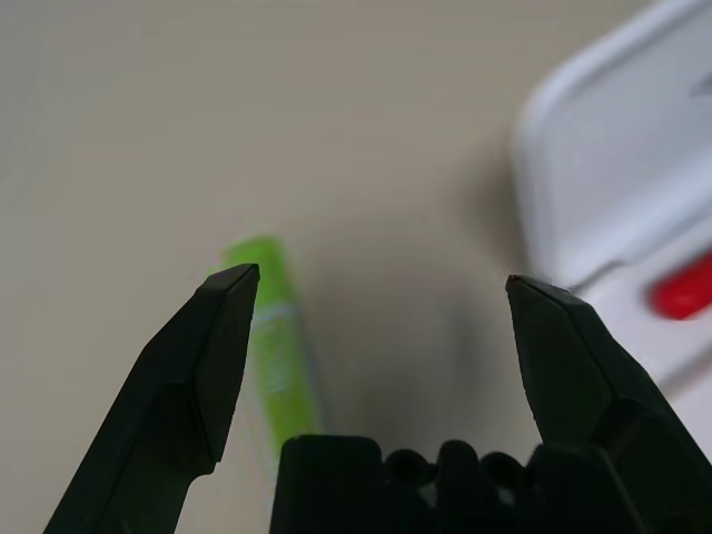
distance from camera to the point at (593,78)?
11.0cm
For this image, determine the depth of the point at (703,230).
16.3cm
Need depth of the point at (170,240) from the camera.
20.8cm
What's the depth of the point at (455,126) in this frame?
19.7cm
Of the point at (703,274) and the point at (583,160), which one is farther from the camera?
the point at (703,274)
